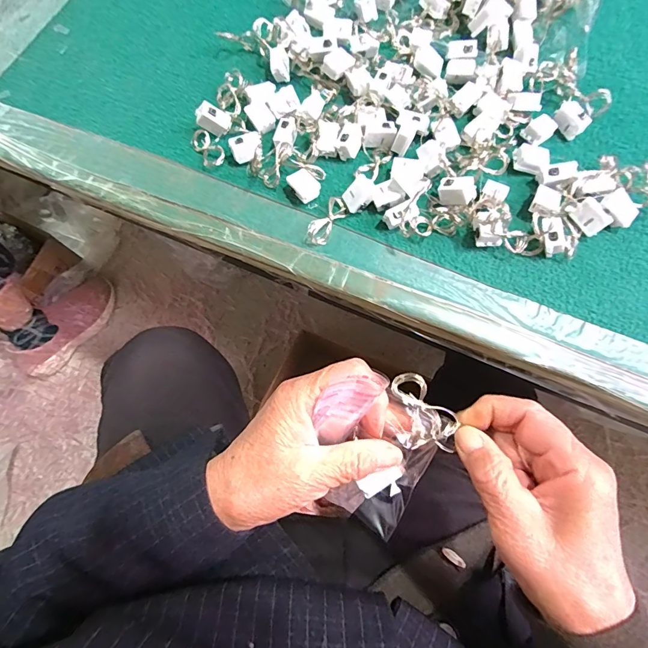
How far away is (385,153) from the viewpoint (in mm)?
362

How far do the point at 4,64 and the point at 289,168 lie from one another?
33.9 cm

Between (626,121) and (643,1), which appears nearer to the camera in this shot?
(626,121)

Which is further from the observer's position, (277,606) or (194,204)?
(194,204)

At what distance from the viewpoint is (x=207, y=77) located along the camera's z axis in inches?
15.83

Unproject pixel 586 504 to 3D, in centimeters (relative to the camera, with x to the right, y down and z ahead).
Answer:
(12.8, 8.8, 19.5)

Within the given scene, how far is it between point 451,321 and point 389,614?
7.82 inches

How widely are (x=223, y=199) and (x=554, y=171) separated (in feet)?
0.93

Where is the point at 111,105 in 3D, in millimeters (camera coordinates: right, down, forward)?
(-209, -215, 395)

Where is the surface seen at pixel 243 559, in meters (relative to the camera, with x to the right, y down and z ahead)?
(-0.058, 0.169, 0.288)

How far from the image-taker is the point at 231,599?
0.21 meters

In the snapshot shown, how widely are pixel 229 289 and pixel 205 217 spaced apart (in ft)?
1.99

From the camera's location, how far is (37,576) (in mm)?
223

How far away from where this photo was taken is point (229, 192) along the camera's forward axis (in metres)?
0.36

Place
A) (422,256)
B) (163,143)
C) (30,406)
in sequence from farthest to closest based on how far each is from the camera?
(30,406), (163,143), (422,256)

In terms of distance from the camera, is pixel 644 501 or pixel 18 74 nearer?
pixel 18 74

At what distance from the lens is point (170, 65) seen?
407 mm

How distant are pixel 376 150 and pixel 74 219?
0.97m

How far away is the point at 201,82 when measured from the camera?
15.77 inches

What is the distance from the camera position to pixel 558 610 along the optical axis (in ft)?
0.62

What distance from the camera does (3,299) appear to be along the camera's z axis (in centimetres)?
71.9

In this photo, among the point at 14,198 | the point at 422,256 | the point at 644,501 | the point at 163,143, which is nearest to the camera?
the point at 422,256

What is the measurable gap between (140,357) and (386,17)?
0.45 metres
